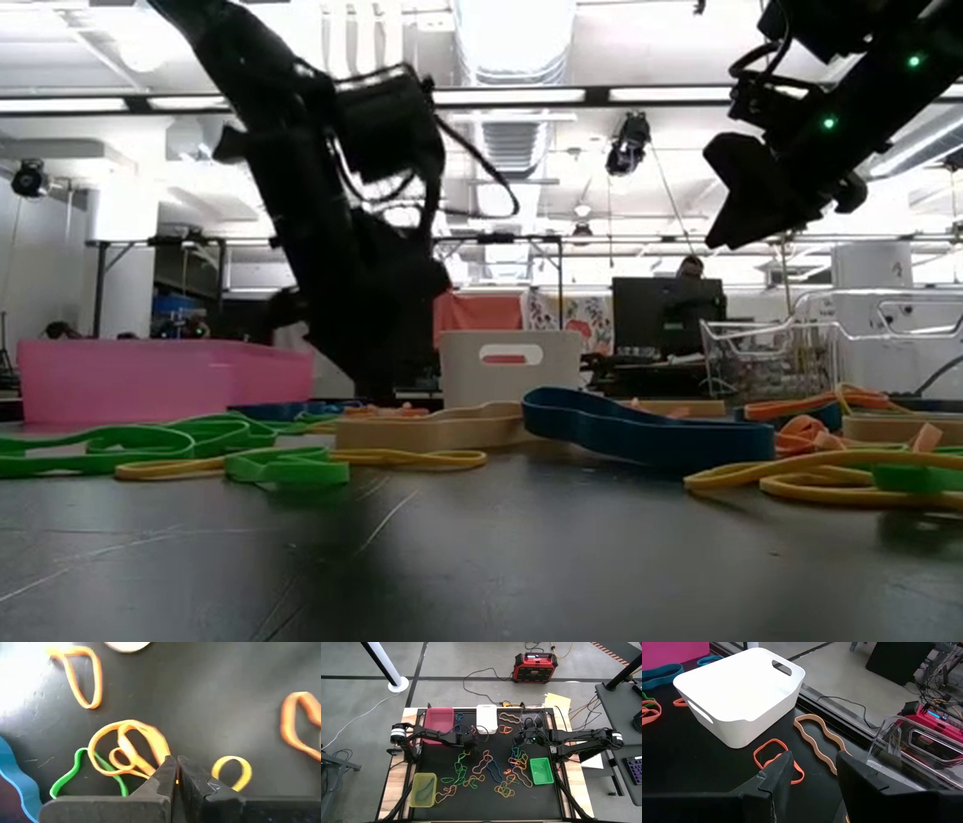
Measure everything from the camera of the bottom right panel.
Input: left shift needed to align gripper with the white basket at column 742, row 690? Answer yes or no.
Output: yes
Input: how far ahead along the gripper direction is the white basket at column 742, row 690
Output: 10.4 inches
